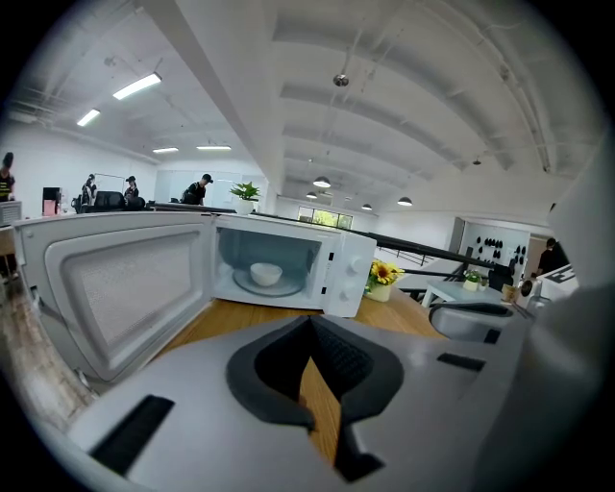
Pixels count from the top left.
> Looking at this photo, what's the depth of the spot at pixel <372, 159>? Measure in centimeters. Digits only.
397.6
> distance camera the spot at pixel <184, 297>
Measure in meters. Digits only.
0.255
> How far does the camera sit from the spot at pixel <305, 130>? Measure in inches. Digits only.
131.8
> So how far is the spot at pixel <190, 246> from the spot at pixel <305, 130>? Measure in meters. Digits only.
4.455
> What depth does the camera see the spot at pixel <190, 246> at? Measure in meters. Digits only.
0.262
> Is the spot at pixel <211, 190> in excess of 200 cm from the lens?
Yes.
